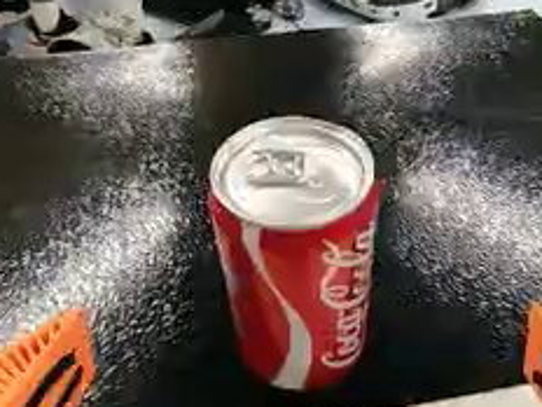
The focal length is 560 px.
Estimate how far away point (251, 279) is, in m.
0.187
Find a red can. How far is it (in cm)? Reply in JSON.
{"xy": [293, 260], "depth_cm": 17.4}
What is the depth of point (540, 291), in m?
0.269
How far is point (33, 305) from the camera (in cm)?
25.4
